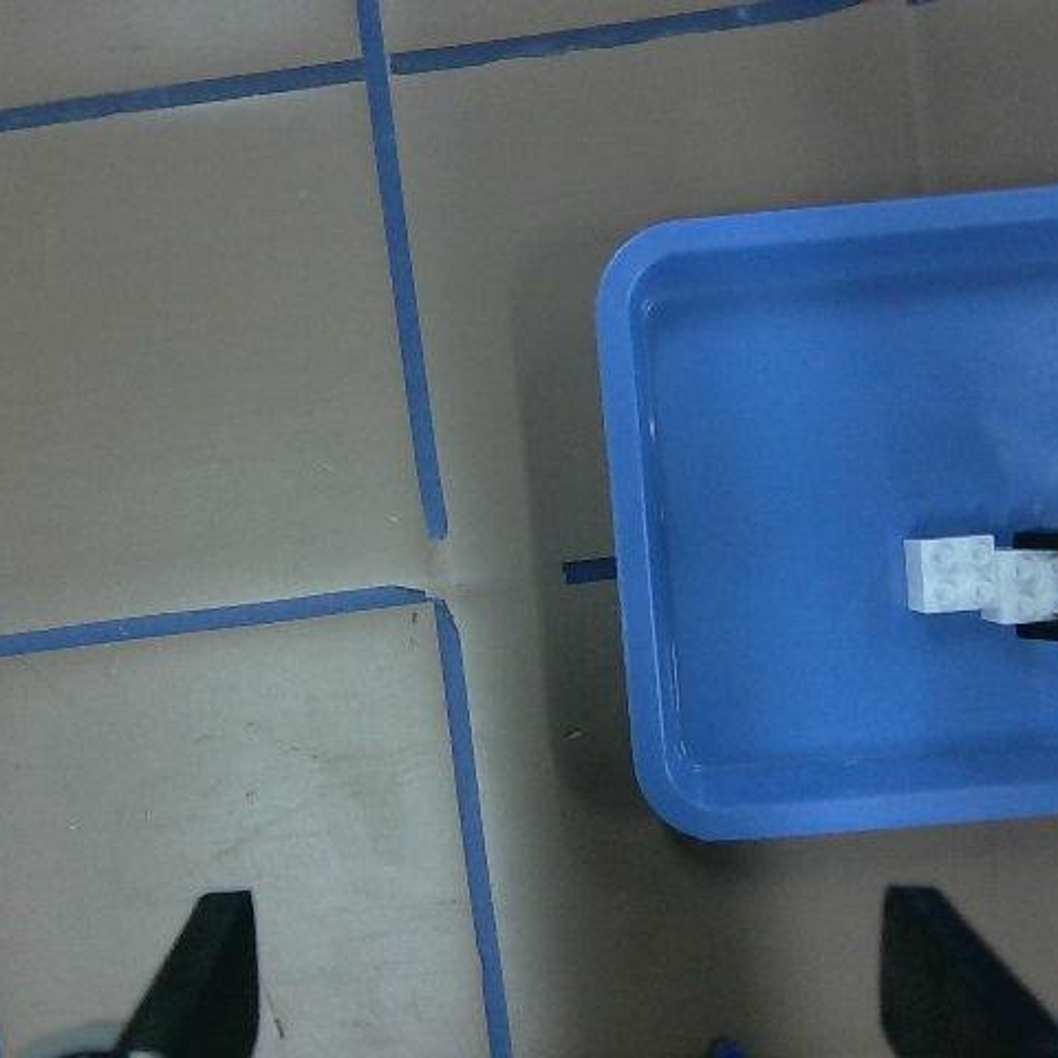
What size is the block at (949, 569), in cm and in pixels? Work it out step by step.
Actual size ≈ 3.2 cm
Edges: (948, 539), (952, 612)
Apparent size = √((952 − 948)² + (612 − 539)²) = 73 px
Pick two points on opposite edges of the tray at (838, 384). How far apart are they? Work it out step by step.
Actual size ≈ 26.2 cm
Edges: (891, 204), (942, 820)
Apparent size = √((942 − 891)² + (820 − 204)²) = 618 px
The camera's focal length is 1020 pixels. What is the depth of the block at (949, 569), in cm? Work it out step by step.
Distance = focal length × actual size ÷ apparent size = 1020 × 3.2 ÷ 73 = 44.7 cm
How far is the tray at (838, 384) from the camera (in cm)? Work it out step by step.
Distance = focal length × actual size ÷ apparent size = 1020 × 26.2 ÷ 618 = 43.2 cm
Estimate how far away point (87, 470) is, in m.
0.471
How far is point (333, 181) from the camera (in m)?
0.464
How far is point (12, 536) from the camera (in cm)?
47.2
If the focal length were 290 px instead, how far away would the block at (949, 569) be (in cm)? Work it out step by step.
Distance = focal length × actual size ÷ apparent size = 290 × 3.2 ÷ 73 = 12.7 cm
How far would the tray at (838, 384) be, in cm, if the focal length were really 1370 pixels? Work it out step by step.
Distance = focal length × actual size ÷ apparent size = 1370 × 26.2 ÷ 618 = 58.1 cm
